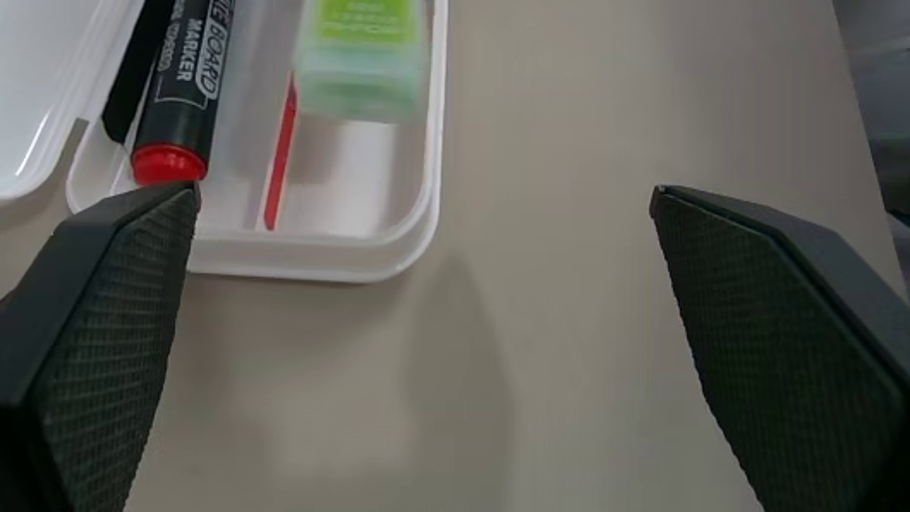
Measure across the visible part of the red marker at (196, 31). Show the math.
Actual span: about 1.7 cm
Endpoints: (166, 27), (229, 37)
Apparent span = sqrt((229 - 166)^2 + (37 - 27)^2) = 64 px
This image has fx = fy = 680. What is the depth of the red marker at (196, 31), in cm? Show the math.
Depth = focal length * actual span / apparent span = 680 * 1.7 / 64 = 18.1 cm
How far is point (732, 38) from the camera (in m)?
0.199
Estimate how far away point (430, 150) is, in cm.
16.7
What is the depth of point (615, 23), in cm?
20.3
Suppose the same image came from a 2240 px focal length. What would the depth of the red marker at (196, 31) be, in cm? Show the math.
Depth = focal length * actual span / apparent span = 2240 * 1.7 / 64 = 59.5 cm
